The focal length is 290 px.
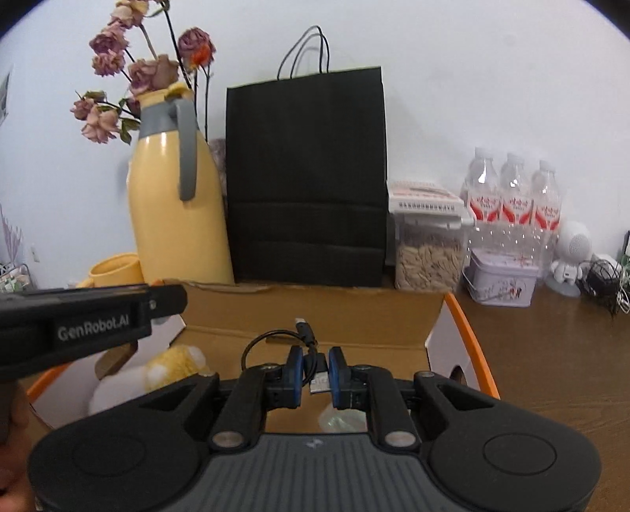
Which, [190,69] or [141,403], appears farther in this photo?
[190,69]

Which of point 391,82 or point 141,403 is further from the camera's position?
point 391,82

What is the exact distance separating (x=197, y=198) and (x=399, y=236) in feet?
0.90

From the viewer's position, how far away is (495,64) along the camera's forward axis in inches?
12.85

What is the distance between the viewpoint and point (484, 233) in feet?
1.37

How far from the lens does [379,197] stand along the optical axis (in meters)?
0.38

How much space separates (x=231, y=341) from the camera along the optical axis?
0.33 m

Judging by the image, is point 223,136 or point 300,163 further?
point 223,136

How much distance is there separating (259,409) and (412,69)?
0.54m

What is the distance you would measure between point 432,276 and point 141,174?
1.382 feet

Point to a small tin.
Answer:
[504, 284]

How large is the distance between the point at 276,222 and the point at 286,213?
0.071 feet

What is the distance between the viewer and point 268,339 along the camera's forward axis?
1.062ft

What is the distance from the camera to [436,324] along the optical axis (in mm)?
282

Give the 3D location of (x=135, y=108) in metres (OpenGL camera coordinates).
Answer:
(-0.279, 0.273, -0.328)

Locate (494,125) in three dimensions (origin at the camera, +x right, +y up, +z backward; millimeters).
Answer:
(308, 273, -381)

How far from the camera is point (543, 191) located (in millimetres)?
370

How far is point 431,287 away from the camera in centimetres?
40.2

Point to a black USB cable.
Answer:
[305,335]
